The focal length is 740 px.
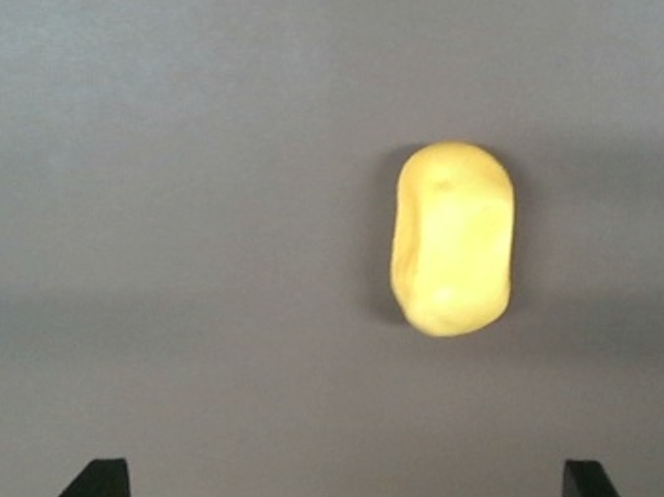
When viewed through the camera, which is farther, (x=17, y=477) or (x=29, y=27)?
(x=17, y=477)

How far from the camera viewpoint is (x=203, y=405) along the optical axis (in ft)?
1.300

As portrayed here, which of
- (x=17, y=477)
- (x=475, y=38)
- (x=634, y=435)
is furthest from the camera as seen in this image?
(x=17, y=477)

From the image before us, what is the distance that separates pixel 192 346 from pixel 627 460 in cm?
23.9

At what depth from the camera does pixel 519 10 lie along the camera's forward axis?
348mm

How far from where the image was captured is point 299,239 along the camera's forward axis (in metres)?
0.378

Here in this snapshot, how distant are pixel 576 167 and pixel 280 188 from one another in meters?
0.149

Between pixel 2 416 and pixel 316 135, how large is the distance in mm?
226

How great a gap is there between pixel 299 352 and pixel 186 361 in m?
0.060

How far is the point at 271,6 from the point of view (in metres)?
0.358

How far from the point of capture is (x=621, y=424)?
37.9 centimetres

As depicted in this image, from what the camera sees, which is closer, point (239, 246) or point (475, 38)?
point (475, 38)

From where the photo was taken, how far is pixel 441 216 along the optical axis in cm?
31.7

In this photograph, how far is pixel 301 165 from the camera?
372 millimetres

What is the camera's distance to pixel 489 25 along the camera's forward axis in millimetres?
351

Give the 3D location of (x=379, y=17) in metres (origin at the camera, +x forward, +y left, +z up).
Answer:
(0.356, -0.023, 0.113)

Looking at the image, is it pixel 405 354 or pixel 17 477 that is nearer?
pixel 405 354

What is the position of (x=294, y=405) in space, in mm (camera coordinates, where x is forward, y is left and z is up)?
(392, 19, -83)

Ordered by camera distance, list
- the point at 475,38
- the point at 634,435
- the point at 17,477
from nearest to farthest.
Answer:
the point at 475,38, the point at 634,435, the point at 17,477

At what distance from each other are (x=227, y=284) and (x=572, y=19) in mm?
218

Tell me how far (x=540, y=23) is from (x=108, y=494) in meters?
0.295

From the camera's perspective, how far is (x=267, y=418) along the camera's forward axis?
395mm

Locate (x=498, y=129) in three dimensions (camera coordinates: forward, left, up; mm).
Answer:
(360, -83, 60)
